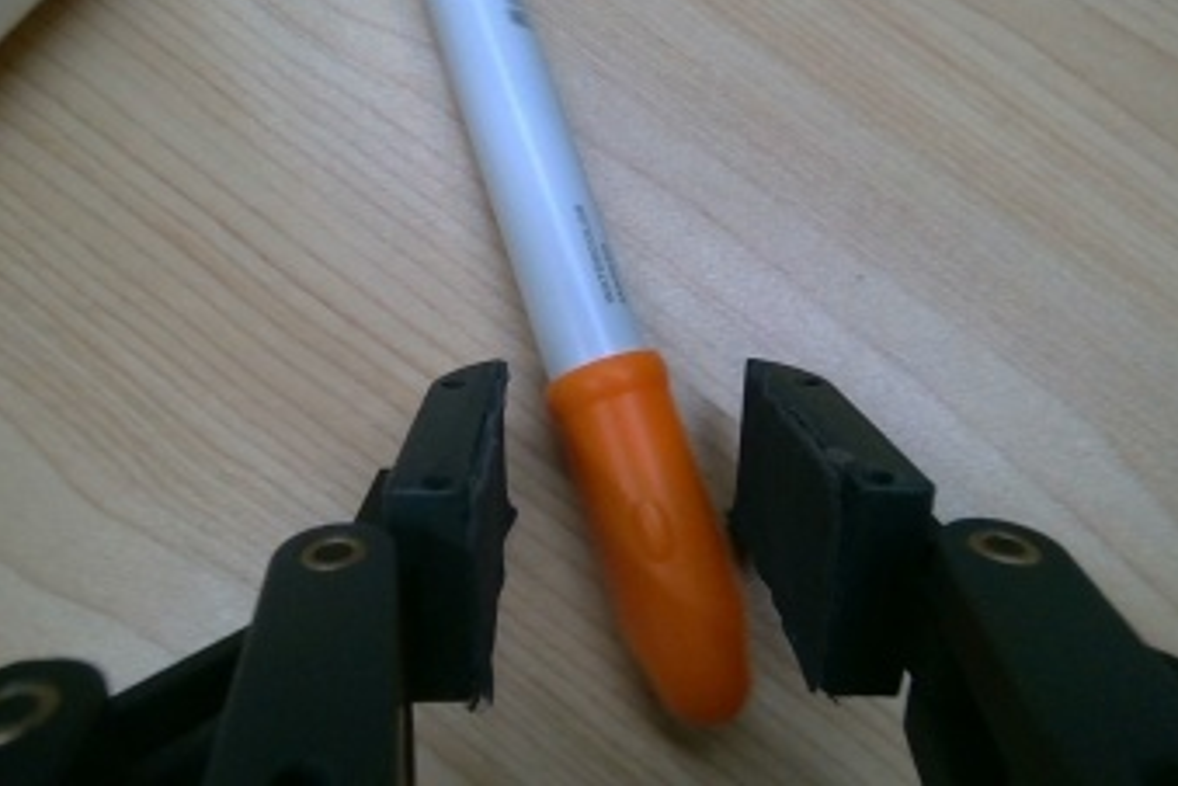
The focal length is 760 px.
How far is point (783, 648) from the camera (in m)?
0.11
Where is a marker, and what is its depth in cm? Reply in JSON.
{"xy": [658, 530], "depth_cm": 9.6}
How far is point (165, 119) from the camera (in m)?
0.12
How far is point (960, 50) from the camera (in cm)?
13.0
